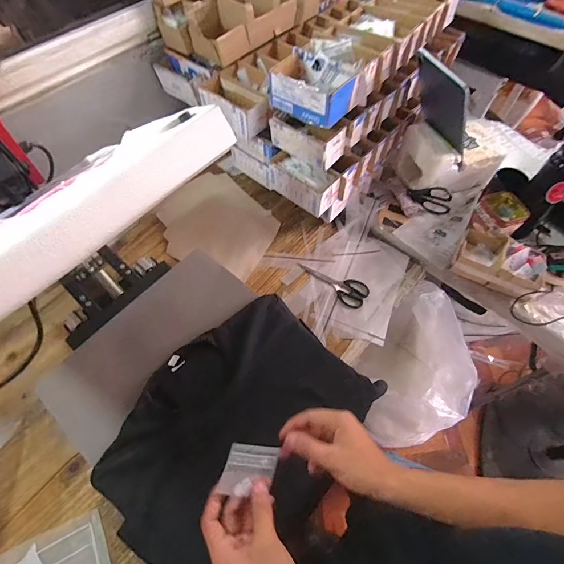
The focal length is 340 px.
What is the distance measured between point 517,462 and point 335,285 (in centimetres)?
102.8

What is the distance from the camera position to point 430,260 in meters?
0.811

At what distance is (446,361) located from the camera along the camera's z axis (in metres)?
1.042

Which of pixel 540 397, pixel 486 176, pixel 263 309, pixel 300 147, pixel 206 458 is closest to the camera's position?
pixel 206 458

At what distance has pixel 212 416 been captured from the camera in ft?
1.887

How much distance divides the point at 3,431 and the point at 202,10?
1.012 metres

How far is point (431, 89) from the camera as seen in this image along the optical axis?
2.777ft

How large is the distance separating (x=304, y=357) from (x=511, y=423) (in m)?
1.066

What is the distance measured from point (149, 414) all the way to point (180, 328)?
17.2 cm

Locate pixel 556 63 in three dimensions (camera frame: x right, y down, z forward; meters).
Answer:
(0.827, -0.658, 1.009)

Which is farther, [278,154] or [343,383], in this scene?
[278,154]

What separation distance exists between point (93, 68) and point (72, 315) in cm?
57.5

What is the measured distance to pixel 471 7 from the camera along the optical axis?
40.13 inches

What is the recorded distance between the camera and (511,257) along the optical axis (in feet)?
2.479

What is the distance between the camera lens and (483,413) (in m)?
1.272

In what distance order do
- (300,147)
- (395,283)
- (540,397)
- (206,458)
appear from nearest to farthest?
(206,458), (300,147), (395,283), (540,397)

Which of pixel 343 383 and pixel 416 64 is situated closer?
pixel 343 383

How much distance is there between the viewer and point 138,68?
0.856m

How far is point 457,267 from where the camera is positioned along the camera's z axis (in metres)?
0.791

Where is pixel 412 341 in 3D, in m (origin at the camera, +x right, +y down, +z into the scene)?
(0.426, 0.195, 1.119)

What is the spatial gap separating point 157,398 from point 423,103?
92.0 centimetres

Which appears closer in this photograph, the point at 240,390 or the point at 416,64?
the point at 240,390

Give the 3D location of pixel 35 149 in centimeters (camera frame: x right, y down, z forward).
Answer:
(-52.6, -28.2, 72.4)
